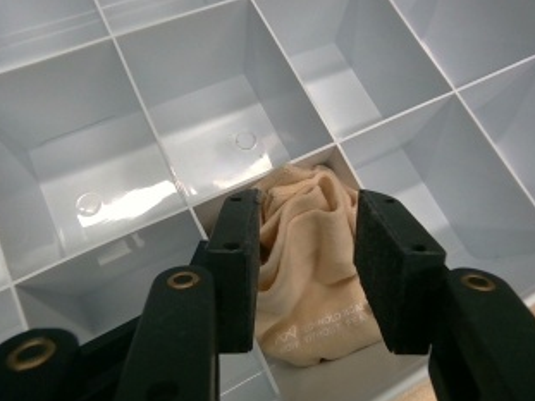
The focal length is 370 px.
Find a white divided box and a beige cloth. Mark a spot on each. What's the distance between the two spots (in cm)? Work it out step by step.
White divided box: pixel (110, 107), depth ≈ 18.8 cm
Beige cloth: pixel (315, 320), depth ≈ 14.9 cm
Offset across the image ≈ 13.7 cm
Depth offset = 18.8 − 14.9 = 3.9 cm
Total distance = √(offset across the image² + depth offset²) = √(13.7² + 3.9²) = 14.2 cm
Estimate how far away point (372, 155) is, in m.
0.193
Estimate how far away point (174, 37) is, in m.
0.164
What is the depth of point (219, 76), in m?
0.206
